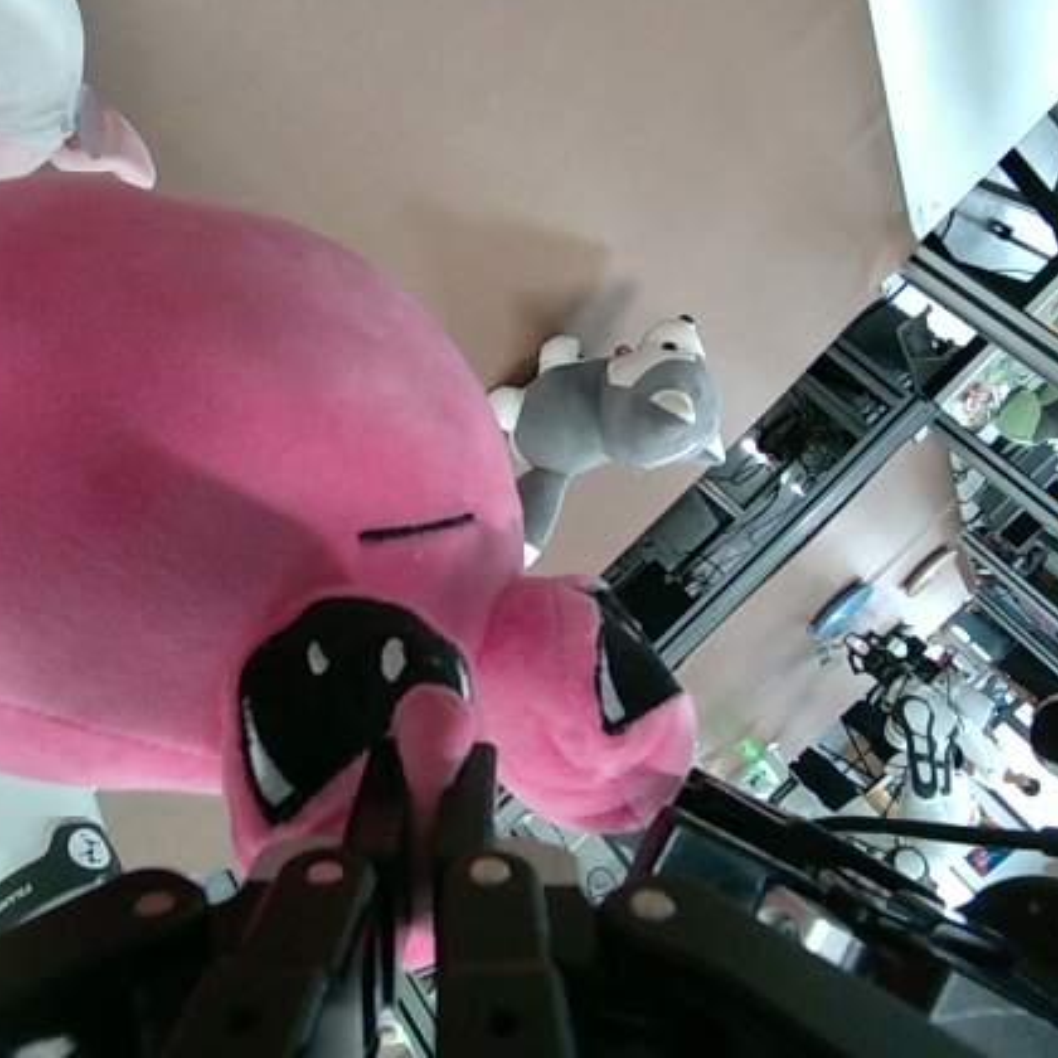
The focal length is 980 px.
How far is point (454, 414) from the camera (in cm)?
21.0
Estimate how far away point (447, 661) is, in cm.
16.7
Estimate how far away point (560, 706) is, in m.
0.194
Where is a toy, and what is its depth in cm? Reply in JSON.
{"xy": [56, 505], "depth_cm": 16.9}
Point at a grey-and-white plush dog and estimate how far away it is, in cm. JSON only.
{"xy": [638, 409], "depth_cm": 83.4}
